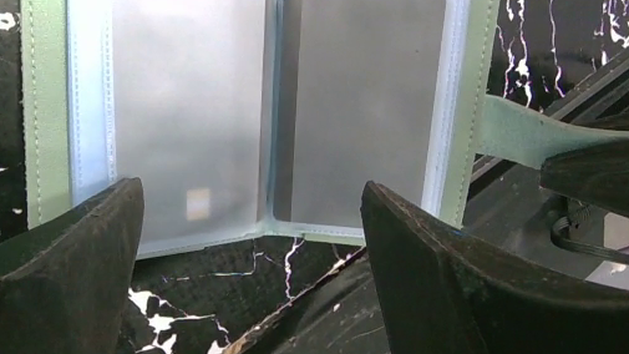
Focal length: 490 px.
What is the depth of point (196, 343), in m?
0.192
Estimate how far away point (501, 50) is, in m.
0.250
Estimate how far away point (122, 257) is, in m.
0.126
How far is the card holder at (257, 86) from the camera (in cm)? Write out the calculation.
Physical size ≈ 14.8 cm
Edges: (23, 83), (477, 130)
Apparent size = √((477 − 23)² + (130 − 83)²) = 456 px
Depth = focal length × physical size / apparent size = 490 × 14.8 / 456 = 15.9 cm
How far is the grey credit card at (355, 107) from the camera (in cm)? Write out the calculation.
Physical size ≈ 5.3 cm
Edges: (277, 103), (433, 111)
Apparent size = √((433 − 277)² + (111 − 103)²) = 156 px
Depth = focal length × physical size / apparent size = 490 × 5.3 / 156 = 16.6 cm
